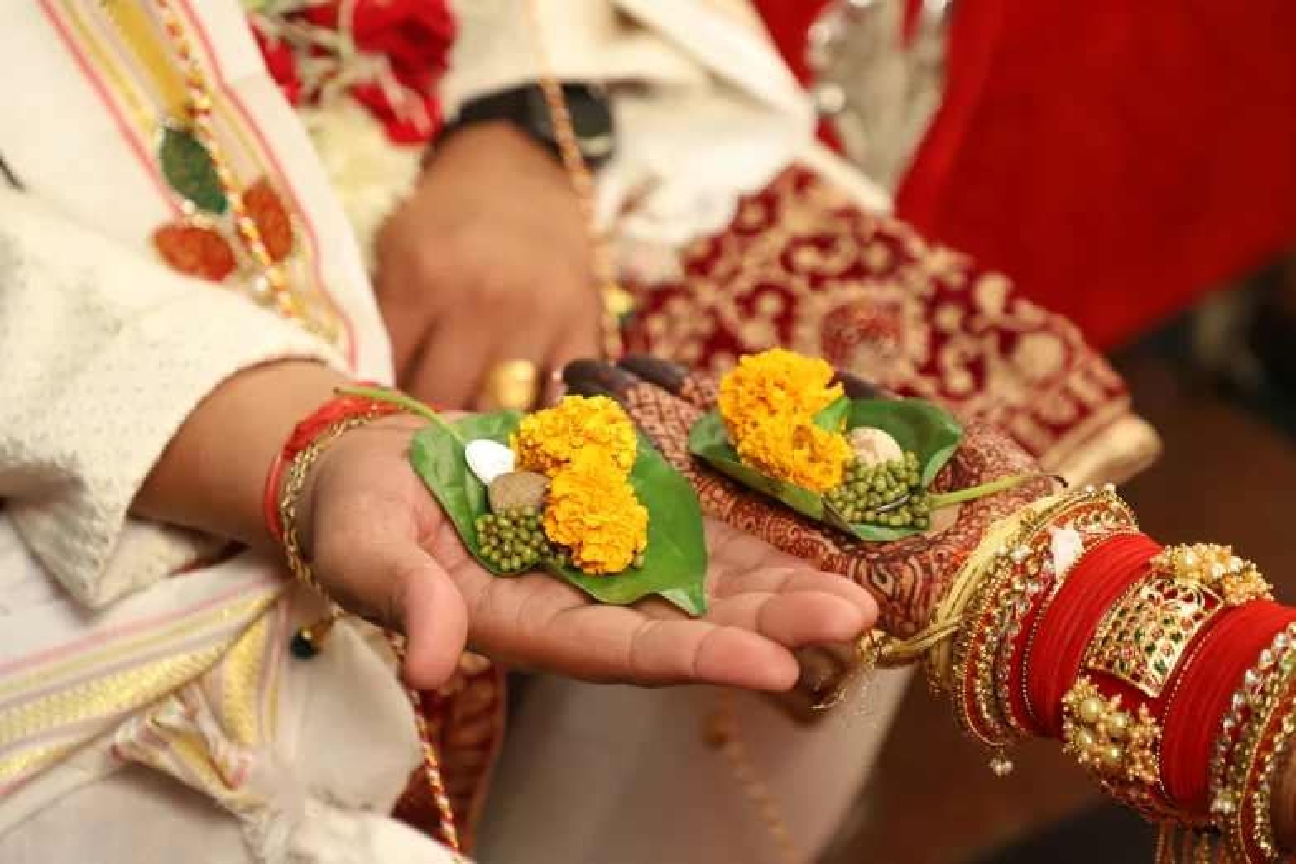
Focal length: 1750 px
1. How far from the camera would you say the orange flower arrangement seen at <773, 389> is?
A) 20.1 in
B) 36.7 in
A) 20.1 in
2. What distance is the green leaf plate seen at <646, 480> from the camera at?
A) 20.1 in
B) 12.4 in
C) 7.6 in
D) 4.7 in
A) 20.1 in
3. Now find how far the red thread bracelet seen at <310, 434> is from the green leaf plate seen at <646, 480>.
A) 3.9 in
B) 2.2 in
A) 3.9 in
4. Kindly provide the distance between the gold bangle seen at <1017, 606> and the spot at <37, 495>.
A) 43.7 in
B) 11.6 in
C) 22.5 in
B) 11.6 in
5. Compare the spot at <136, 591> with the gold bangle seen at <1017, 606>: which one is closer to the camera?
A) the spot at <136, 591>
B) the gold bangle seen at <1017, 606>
B) the gold bangle seen at <1017, 606>
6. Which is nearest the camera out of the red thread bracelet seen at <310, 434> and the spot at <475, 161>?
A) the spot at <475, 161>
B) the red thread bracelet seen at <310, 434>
B) the red thread bracelet seen at <310, 434>
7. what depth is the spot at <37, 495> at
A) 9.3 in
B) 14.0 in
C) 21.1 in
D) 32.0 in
C) 21.1 in
